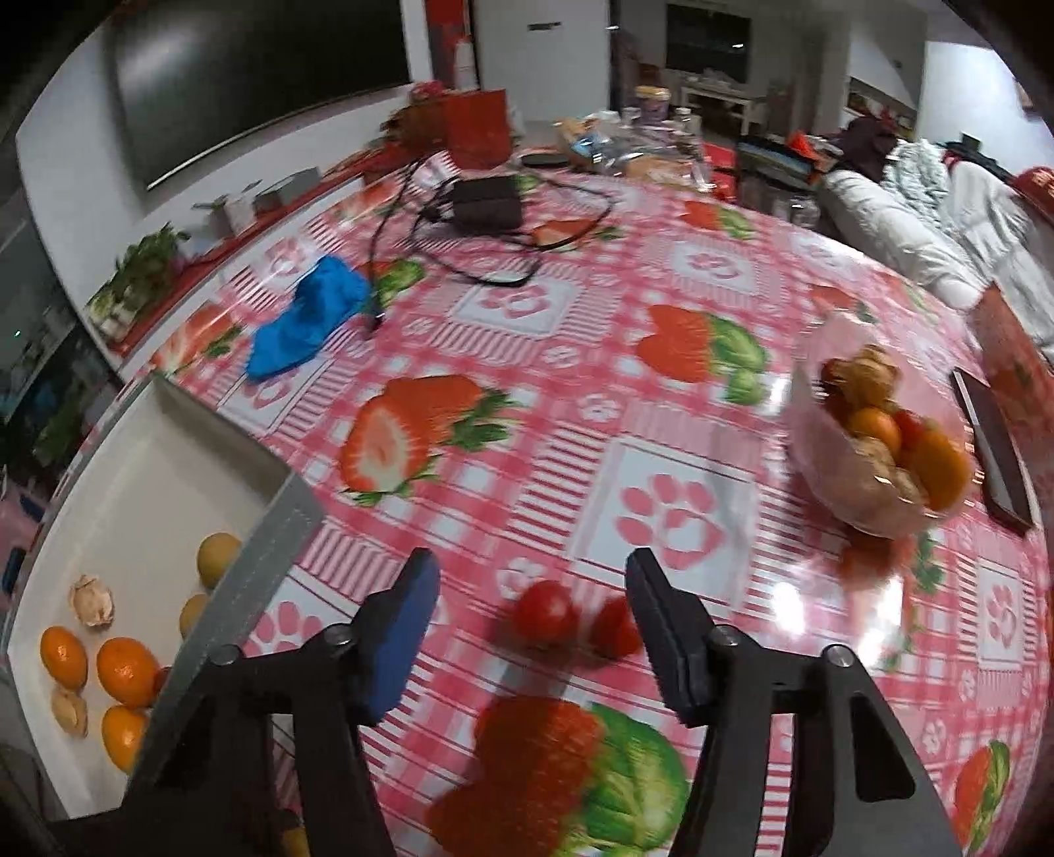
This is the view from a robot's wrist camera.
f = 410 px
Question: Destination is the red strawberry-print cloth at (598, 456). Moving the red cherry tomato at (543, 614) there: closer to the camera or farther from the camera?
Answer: farther

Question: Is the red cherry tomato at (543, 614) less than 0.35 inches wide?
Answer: No.

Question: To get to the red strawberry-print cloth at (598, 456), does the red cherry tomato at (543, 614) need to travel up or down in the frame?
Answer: up

